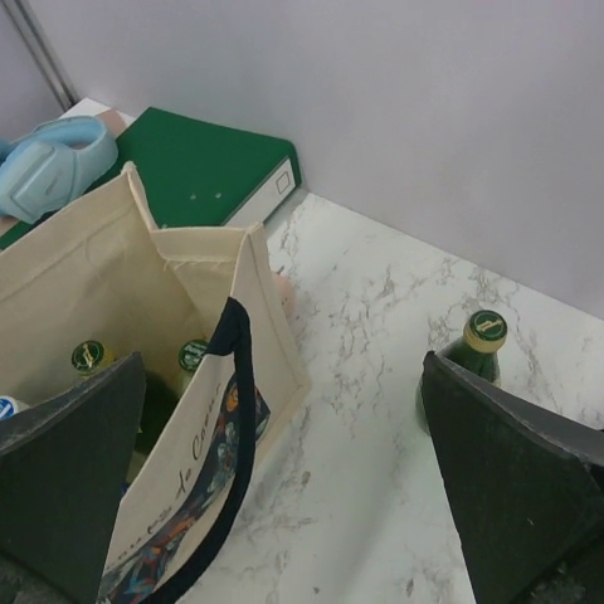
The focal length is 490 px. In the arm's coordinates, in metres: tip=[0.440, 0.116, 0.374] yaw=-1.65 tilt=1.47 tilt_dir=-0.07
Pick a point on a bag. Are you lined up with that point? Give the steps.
Bag: pixel (52, 302)
Where the gripper would land if it went straight down: (321, 548)
Offset right in the picture ≈ -0.189 m
Offset up in the picture ≈ 0.140 m
Picture right, in the arm's axes = (cos(yaw), sin(yaw)) = (cos(-1.65), sin(-1.65)) = (-0.079, -0.997)
Picture up, in the arm's axes = (-sin(yaw), cos(yaw)) = (0.997, -0.079)
Move = offset right × picture right + offset up × picture up = -0.189 × (-0.079, -0.997) + 0.140 × (0.997, -0.079) = (0.155, 0.177) m
Goal = tip + move = (0.440, 0.116) + (0.155, 0.177) = (0.595, 0.293) m
Distance to move = √(0.155² + 0.177²) = 0.235 m
Lined up (within 0.02 m)? 0.235 ≥ 0.02, so no
